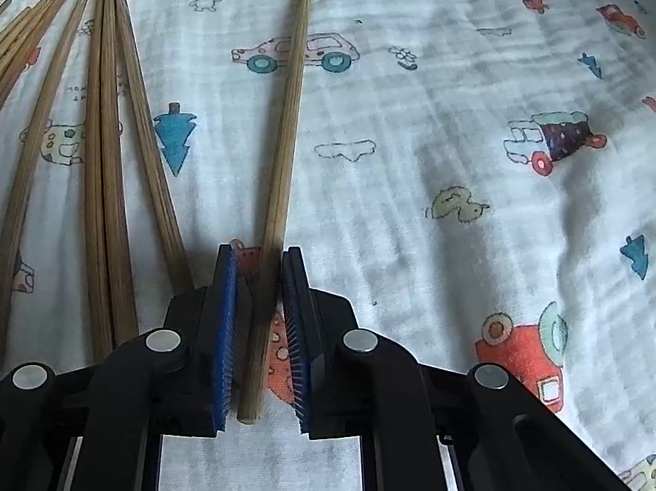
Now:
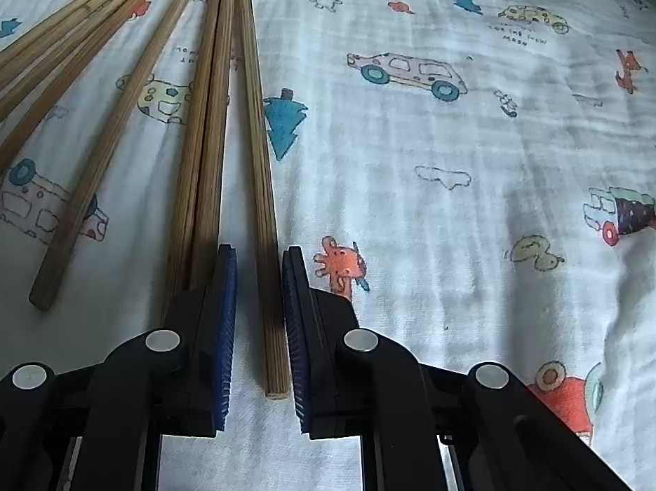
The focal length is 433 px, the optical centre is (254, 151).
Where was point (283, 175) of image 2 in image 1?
[182, 189]
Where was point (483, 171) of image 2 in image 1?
[387, 133]
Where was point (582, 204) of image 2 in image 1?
[502, 140]
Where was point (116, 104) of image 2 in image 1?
[21, 157]
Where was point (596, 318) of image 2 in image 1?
[540, 255]
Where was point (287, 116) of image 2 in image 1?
[177, 130]
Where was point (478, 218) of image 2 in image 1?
[390, 182]
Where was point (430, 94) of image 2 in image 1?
[321, 68]
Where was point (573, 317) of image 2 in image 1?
[510, 262]
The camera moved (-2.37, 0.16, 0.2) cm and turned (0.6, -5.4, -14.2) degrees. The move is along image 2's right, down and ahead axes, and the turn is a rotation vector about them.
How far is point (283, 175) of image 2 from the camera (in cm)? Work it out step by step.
Same point in image 1: (182, 189)
Lens distortion: small
Corrected for the turn = (182, 189) rotated by (-0.6, 5.4, 14.2) degrees = (215, 179)
Parallax in x = 215 - 283 = -68 px
Pixels from centre = 215 - 254 = -39 px
Depth = (focal length * move right - pixels from centre * move ahead) / parallax = (433 * (-2.37) - (-39) * 0.2) / (-68) = (-1026.21 - (-7.8)) / (-68) = -1018.41 / (-68) = 15.0 cm
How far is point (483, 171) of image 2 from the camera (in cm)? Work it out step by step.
Same point in image 1: (387, 133)
Lens distortion: too large to triangulate
Estimated depth ~ 15.0 cm
